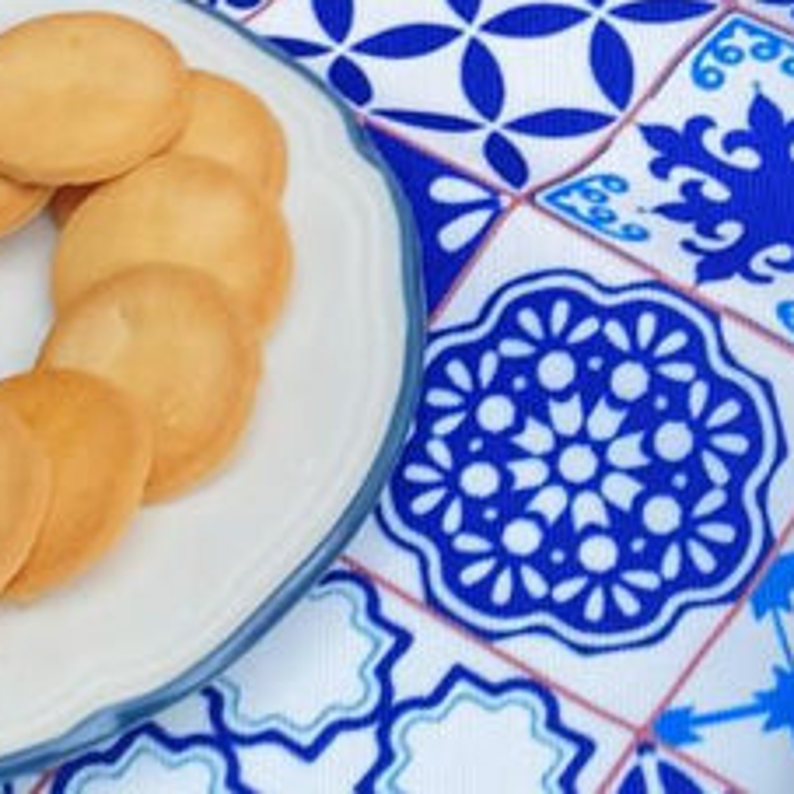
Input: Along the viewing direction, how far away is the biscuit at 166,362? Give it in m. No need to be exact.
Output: about 0.73 metres
